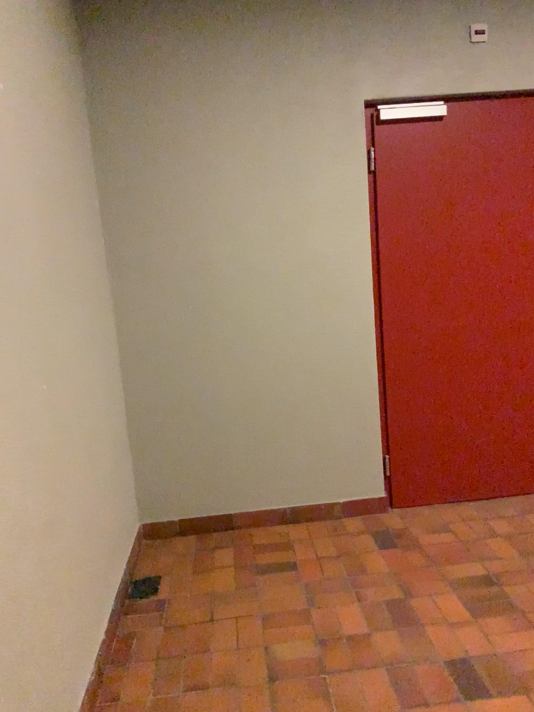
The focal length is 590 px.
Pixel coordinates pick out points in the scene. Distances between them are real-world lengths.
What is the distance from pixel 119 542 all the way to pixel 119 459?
1.25ft

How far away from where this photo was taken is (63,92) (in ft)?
7.75

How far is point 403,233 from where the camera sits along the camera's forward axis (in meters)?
3.11

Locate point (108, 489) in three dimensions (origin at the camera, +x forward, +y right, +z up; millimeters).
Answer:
(2514, -670, -601)

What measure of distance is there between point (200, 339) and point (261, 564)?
1.16 meters

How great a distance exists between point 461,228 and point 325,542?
1.78 m

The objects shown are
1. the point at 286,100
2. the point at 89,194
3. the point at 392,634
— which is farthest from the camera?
the point at 286,100

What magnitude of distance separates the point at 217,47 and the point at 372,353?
1.72 m

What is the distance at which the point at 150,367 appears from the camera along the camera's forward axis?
308 cm

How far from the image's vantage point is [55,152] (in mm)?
2154

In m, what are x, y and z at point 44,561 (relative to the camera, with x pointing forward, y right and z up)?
(1.68, -0.63, -0.61)

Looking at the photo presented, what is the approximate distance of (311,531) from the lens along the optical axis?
3115 millimetres

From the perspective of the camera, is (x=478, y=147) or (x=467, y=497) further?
(x=467, y=497)

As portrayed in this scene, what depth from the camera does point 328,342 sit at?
3.13m

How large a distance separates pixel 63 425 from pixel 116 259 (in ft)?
4.12

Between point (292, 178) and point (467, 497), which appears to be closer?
point (292, 178)

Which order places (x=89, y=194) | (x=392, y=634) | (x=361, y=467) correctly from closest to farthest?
(x=392, y=634) → (x=89, y=194) → (x=361, y=467)

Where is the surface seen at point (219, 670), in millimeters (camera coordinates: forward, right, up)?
(2100, -164, -1145)

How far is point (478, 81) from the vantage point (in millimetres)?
3002

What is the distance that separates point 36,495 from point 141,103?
204 cm

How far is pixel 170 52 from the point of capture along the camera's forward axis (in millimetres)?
2869

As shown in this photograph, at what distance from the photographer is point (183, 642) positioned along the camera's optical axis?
227cm

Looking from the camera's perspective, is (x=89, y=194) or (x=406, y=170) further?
(x=406, y=170)
